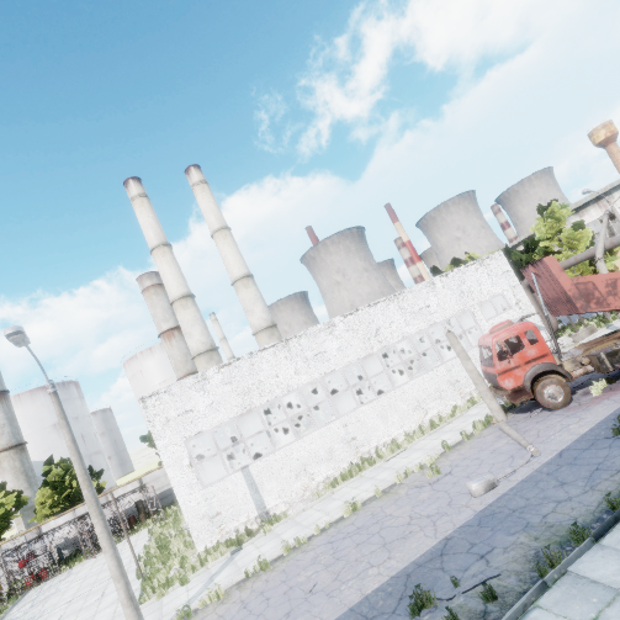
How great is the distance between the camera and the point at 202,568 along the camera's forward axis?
51.1 ft

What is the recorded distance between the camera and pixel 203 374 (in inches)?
782

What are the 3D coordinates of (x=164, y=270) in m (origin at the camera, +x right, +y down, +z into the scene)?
(-15.29, -3.99, 40.50)

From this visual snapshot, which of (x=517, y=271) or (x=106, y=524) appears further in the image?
(x=517, y=271)

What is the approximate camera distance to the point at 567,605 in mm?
6872

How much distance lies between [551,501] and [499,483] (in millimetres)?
2193

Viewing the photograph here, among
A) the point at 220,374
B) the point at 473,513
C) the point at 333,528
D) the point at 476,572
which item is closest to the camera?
the point at 476,572

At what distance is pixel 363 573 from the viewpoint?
10515mm

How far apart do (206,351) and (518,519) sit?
32839 mm

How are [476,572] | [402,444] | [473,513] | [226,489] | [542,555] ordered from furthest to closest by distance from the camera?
[402,444] > [226,489] > [473,513] > [476,572] > [542,555]

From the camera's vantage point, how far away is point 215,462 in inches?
1387

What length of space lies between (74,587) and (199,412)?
573 inches

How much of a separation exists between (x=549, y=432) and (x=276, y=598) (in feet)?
36.3

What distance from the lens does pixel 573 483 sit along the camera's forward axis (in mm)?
10643

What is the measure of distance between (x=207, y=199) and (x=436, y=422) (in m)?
34.7

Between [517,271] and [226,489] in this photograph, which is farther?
[517,271]

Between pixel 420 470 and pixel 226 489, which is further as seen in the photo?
pixel 226 489

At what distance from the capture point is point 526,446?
13619 millimetres

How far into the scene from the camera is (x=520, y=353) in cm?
1693

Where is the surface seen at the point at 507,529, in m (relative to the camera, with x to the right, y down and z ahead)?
(4.84, 5.46, 9.83)

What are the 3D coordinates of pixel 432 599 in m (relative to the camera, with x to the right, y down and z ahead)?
(2.54, 6.12, 8.19)

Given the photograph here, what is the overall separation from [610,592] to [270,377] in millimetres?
15978

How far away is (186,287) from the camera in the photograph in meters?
40.7
